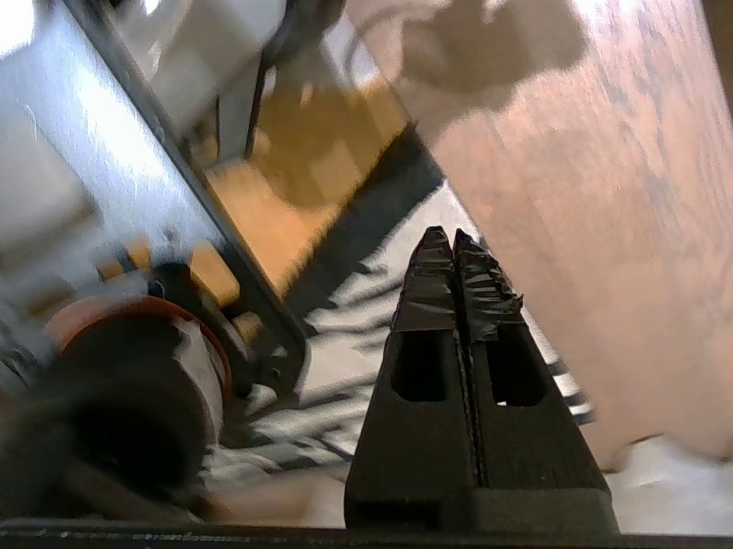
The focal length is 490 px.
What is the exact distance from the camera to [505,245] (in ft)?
2.228

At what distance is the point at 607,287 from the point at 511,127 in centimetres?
27.2

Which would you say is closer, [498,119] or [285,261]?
[498,119]

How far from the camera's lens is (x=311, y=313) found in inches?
34.41

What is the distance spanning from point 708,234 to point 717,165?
0.305 feet

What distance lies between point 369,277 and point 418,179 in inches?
7.73

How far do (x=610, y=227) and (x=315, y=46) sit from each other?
43.8 centimetres

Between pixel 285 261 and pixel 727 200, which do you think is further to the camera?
pixel 285 261

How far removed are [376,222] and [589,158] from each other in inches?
11.89

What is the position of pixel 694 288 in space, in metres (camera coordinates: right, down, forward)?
(0.447, 0.019, 0.634)

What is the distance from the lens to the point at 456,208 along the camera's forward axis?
2.196 feet

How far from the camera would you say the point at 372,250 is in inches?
29.72

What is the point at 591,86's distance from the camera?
533mm

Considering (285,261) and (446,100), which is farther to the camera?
(285,261)

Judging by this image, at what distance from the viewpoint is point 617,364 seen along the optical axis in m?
0.742

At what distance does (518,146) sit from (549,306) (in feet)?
0.839

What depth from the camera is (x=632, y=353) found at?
723mm

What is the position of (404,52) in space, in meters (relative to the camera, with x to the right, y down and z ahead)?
(0.045, -0.260, 0.573)

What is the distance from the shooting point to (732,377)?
69.6 centimetres

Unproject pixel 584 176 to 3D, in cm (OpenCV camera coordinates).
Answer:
(27.2, -12.3, 59.3)

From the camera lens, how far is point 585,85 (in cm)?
53.4
